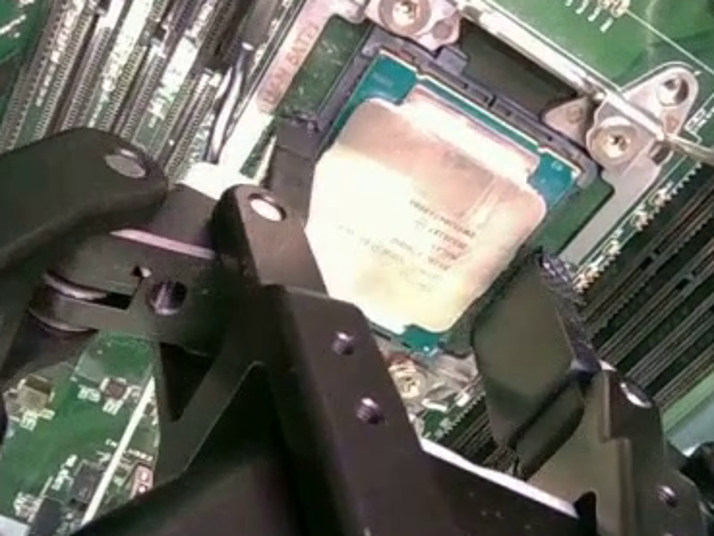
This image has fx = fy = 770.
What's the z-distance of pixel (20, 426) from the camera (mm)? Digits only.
194
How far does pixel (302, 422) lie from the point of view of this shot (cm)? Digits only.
7.5
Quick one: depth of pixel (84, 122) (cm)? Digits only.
14.5
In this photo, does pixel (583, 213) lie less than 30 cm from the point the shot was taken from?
yes
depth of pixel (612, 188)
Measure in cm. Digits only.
15.3
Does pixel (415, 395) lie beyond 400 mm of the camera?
no
